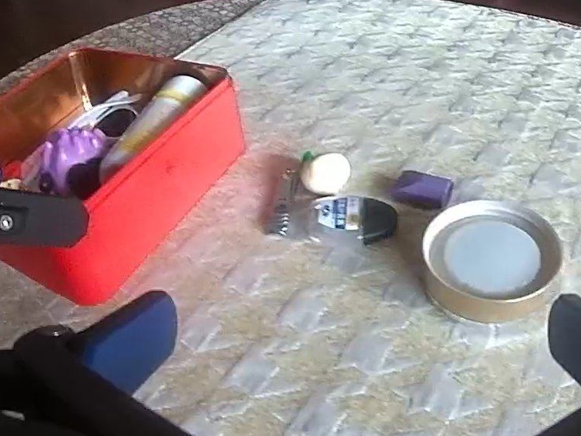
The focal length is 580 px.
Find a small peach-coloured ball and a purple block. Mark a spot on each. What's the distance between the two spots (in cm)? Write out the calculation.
Small peach-coloured ball: at (325, 172), depth ≈ 36.7 cm
Purple block: at (422, 187), depth ≈ 36.0 cm
Offset in the image plane ≈ 6.2 cm
Depth offset = 36.7 − 36.0 = 0.7 cm
Straight-line distance = √(offset in the image plane² + depth offset²) = √(6.2² + 0.7²) = 6.2 cm
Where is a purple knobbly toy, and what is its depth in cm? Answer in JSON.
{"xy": [69, 155], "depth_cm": 35.0}
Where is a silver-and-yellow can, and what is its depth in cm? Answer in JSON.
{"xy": [150, 120], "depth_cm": 36.7}
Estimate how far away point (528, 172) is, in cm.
38.8
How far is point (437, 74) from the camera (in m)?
0.50
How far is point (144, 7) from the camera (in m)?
2.03
